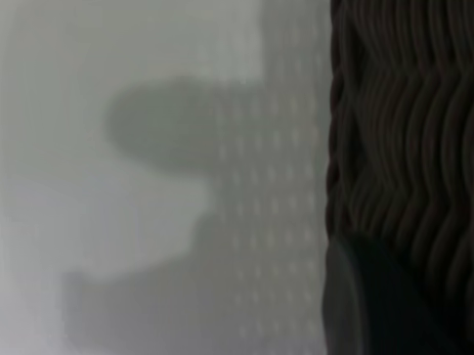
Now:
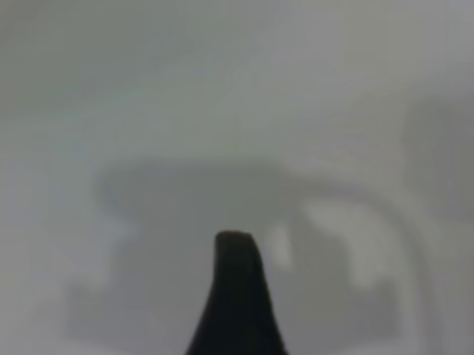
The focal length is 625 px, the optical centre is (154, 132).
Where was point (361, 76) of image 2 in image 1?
out of view
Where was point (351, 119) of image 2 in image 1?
[252, 28]
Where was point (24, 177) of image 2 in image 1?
out of view
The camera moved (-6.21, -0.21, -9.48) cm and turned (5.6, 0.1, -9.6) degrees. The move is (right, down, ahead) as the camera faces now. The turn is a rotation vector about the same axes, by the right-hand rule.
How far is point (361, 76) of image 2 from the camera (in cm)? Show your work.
In image 1: out of view, so can't triangulate
Depth by eye ≈ 32.5 cm
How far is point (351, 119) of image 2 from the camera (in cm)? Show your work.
In image 1: (252, 28)
Lens distortion: small
With the camera's turn undone = (252, 28) rotated by (-5.6, -0.1, 9.6) degrees = (261, 107)
Shift in x = 261 - 351 = -90 px
Pixels from centre = 261 - 154 = 107 px
Depth = (focal length · move right - pixels from centre · move ahead) / shift = (625 · (-6.21) - 107 · (-9.48)) / (-90) = (-3881.25 - (-1014.36)) / (-90) = -2866.89 / (-90) = 31.9 cm
